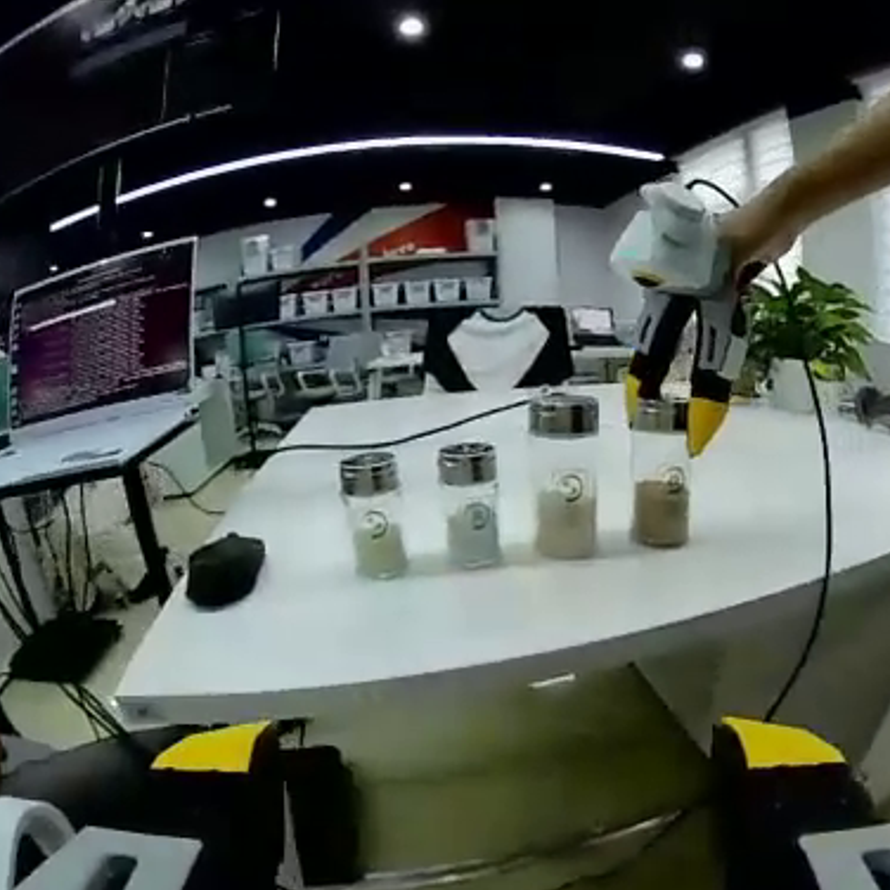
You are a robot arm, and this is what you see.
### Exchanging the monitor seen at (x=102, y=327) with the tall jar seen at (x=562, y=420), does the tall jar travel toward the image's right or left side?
left

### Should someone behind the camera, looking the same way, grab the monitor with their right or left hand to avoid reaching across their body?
left

